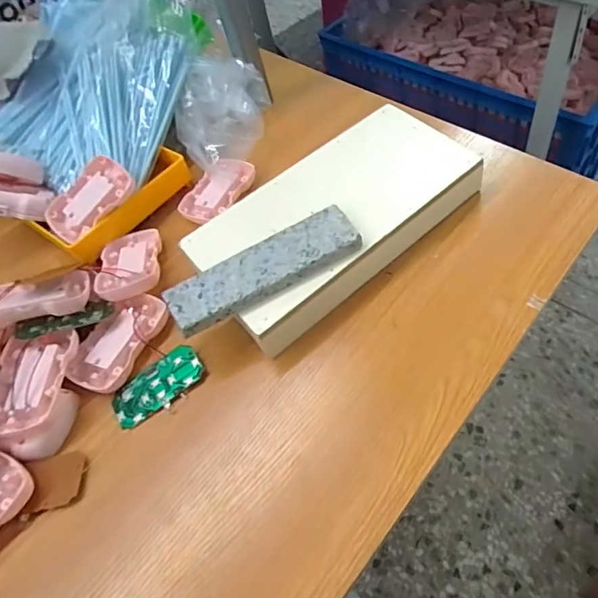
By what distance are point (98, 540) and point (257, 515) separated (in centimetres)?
11.2

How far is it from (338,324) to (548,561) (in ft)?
2.705

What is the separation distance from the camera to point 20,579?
0.382 metres

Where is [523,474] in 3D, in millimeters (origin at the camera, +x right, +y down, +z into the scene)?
(479, 370, 1012)

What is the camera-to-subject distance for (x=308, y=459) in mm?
374

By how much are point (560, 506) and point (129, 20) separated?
112.6 centimetres

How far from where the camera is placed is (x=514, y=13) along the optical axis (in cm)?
134.3

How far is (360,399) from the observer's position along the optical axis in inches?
15.17

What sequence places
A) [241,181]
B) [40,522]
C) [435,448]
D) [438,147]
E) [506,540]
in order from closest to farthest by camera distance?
[435,448] → [40,522] → [438,147] → [241,181] → [506,540]

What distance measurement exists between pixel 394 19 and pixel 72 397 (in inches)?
53.59

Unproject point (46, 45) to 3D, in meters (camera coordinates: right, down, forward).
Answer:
(-0.282, -0.290, 0.564)

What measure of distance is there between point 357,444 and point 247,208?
238mm

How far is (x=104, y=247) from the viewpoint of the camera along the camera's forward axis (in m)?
0.517

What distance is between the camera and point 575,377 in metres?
1.089

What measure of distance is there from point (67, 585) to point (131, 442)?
0.092m

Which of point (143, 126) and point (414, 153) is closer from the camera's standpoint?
point (414, 153)

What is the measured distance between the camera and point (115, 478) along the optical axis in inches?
15.93

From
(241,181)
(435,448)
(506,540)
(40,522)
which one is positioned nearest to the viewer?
(435,448)

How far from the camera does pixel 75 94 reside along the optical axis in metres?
0.568

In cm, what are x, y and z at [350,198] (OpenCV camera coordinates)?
(5.2, -10.0, 46.7)

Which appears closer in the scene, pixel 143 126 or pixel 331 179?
pixel 331 179

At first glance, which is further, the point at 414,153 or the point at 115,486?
the point at 414,153

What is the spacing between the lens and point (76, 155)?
1.809 feet
